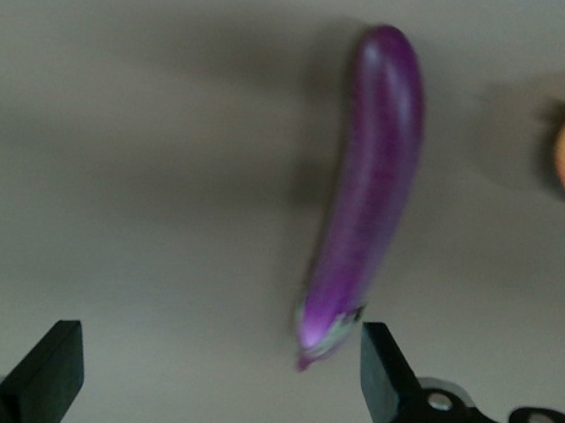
gripper close to the eggplant at x=371, y=186: should it move right or left to back off?
left

What's the vertical direction in the image for the gripper to retreat from the eggplant at x=371, y=186?
down

